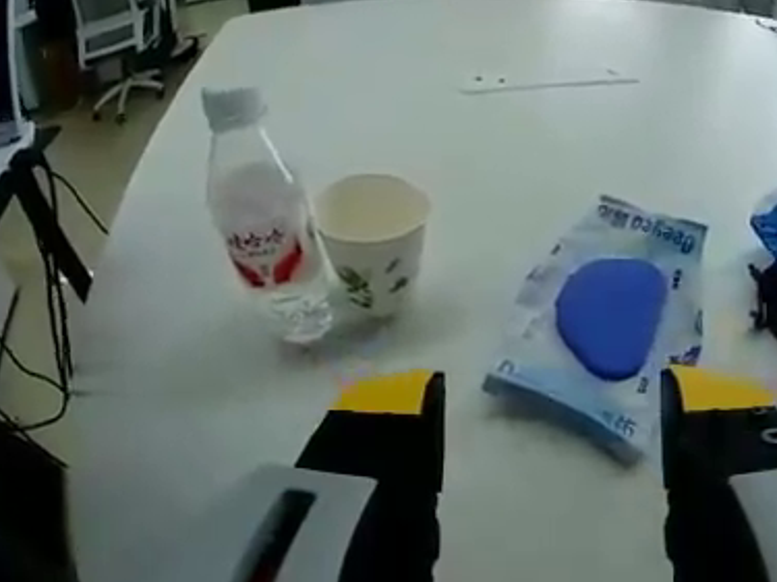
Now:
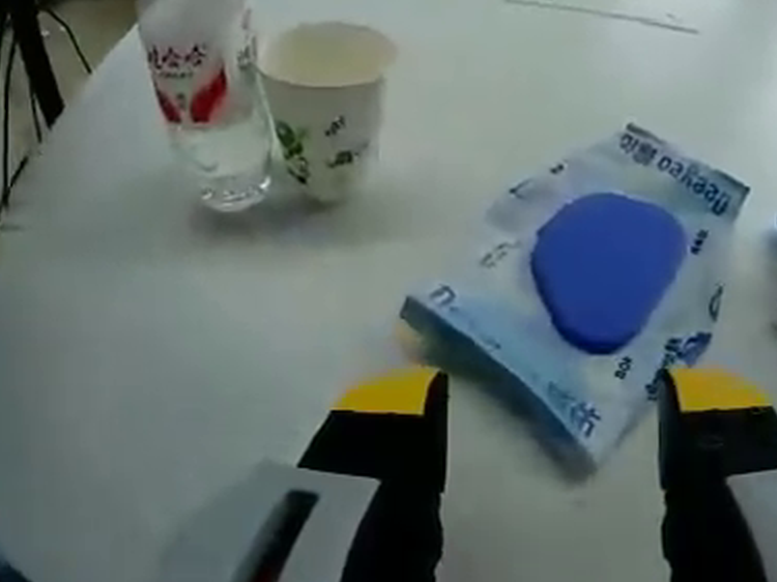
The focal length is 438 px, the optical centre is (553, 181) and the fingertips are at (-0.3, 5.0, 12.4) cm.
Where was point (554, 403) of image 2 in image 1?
[605, 421]
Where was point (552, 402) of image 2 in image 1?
[604, 421]
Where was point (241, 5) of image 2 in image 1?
[301, 190]
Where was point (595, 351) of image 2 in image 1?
[619, 378]
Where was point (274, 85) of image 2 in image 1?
[335, 242]
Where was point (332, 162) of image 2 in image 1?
[392, 288]
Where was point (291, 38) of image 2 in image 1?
[331, 197]
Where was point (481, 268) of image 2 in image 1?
[525, 340]
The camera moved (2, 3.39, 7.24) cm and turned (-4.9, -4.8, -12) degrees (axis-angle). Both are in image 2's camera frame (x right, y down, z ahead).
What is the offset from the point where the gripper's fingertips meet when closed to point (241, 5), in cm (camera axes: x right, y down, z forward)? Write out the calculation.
Same point in image 1: (301, 190)
Lens distortion: too large to triangulate
Depth ≈ 14.0 cm
Right of the camera ≈ -13.3 cm
Down from the camera ≈ -7.5 cm
From the fingertips = (right, down, depth) − fingertips = (-13.3, -7.5, 14.0) − (-0.3, 5.0, 12.4) = (-13.0, -12.5, 1.6) cm
Between the fingers? no
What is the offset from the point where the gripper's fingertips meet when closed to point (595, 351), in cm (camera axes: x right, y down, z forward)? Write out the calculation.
Same point in image 1: (619, 378)
Lens distortion: large, but it has little effect on this depth
Without the rotation = (619, 378) rotated by (4.9, 4.8, 12) degrees = (616, 350)
Shift in x = 616 − 595 = 21 px
Pixels from centre = 616 − 553 = 63 px
Depth = (focal length × move right − pixels from centre × move ahead) / shift = (438 × 2 − 63 × 7.24) / 21 = (876 − 456.12) / 21 = 419.88 / 21 = 20.0 cm
Right of the camera ≈ 2.0 cm
Down from the camera ≈ 8.2 cm
From the fingertips = (right, down, depth) − fingertips = (2.0, 8.2, 20.0) − (-0.3, 5.0, 12.4) = (2.3, 3.2, 7.6) cm
Between the fingers? no
